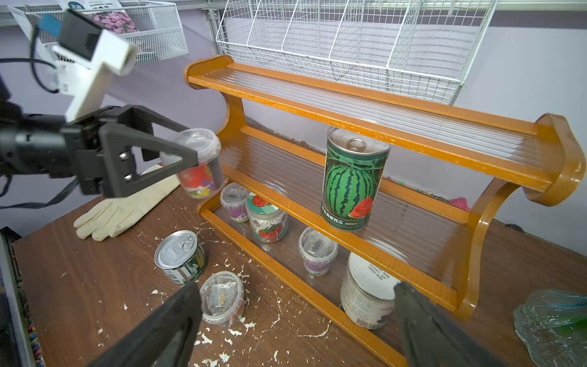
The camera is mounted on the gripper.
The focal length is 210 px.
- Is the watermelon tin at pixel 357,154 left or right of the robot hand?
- Right
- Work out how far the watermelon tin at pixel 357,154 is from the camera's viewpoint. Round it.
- 8 in
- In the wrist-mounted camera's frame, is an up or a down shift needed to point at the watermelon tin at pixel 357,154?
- Up
